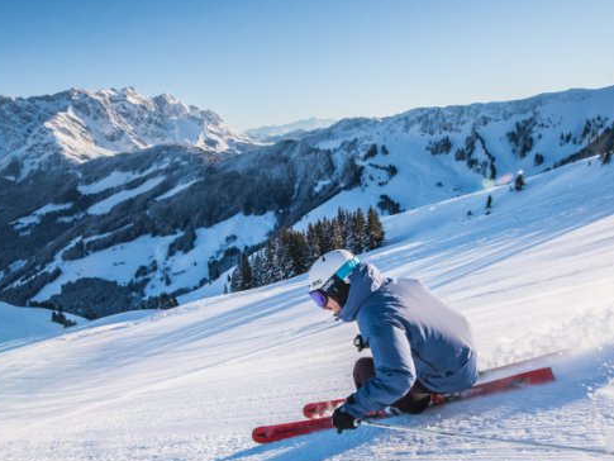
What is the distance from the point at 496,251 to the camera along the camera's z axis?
1986 centimetres

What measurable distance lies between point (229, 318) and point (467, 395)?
17.1 metres

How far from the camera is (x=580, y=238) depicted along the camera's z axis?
53.5 ft

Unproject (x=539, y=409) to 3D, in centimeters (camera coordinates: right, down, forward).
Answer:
(212, 165, 425)

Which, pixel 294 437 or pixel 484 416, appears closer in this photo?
pixel 484 416

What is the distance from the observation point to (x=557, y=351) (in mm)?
5478

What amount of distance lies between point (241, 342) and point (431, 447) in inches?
455

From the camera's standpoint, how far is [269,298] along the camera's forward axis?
77.7 ft

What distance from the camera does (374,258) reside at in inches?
1213

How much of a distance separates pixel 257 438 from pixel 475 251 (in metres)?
18.4

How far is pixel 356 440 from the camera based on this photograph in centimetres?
479

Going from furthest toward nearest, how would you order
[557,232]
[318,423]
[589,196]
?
[589,196] → [557,232] → [318,423]

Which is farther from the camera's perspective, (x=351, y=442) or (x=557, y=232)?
(x=557, y=232)

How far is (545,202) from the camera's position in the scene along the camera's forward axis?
112 feet

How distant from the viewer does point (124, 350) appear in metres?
20.3

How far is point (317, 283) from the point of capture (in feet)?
15.3

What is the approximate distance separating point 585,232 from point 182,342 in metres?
15.7

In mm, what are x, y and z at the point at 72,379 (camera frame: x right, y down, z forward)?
(-8328, 5407, 16802)

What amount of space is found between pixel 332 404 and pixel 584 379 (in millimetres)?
2776

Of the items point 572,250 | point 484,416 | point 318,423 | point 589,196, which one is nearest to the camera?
point 484,416

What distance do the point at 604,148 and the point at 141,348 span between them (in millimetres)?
81710

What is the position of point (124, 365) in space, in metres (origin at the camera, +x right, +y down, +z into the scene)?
(-6.54, 4.96, 16.97)

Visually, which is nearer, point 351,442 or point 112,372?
point 351,442
